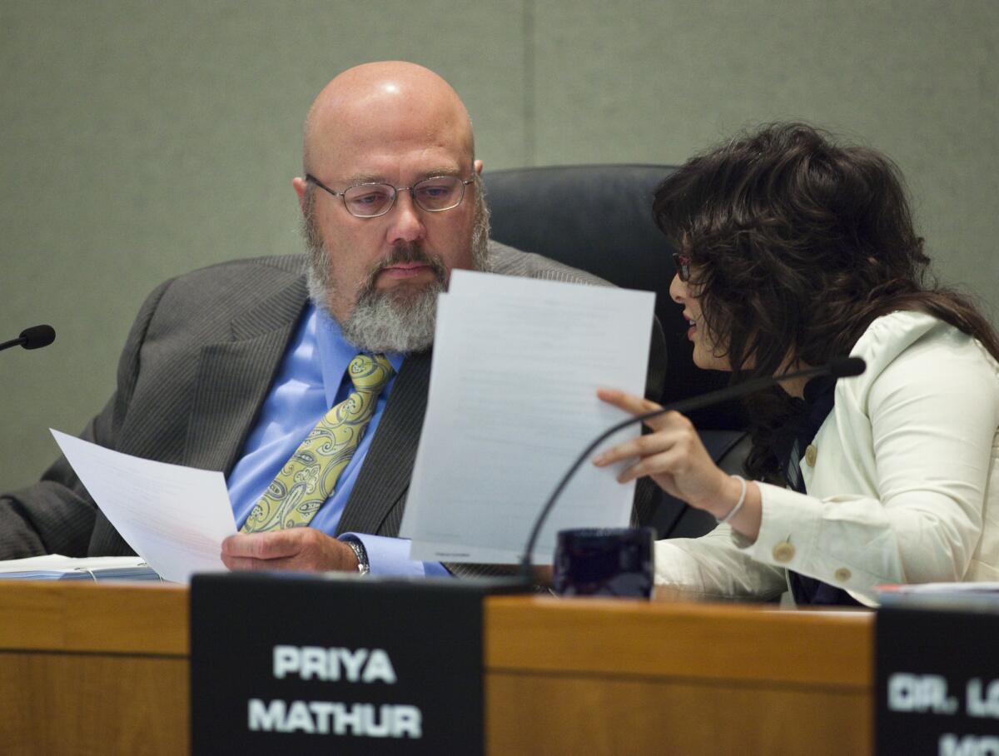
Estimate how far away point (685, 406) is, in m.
6.460
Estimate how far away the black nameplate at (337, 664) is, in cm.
624.5
